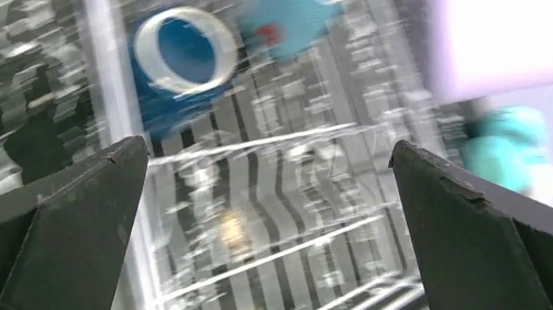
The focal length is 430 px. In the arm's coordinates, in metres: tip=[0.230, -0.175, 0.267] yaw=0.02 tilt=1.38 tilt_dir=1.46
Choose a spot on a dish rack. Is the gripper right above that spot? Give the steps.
Dish rack: pixel (271, 246)
Going straight down, the gripper lands at: (88, 239)
Gap right in the image ~ 0.173 m
Gap up in the image ~ 0.010 m
Image right, in the arm's axes = (cos(yaw), sin(yaw)) = (cos(0.02), sin(0.02)) = (1.000, 0.020)
Image up, in the arm's axes = (-sin(yaw), cos(yaw)) = (-0.020, 1.000)
Move = gap right * image right + gap up * image up = 0.173 * (1.000, 0.020) + 0.010 * (-0.020, 1.000) = (0.173, 0.013) m
Goal = tip + move = (0.230, -0.175) + (0.173, 0.013) = (0.403, -0.162) m
Length of the move = sqrt(0.173**2 + 0.013**2) = 0.173 m
Lined up (within 0.02 m)? 0.173 >= 0.02, so no
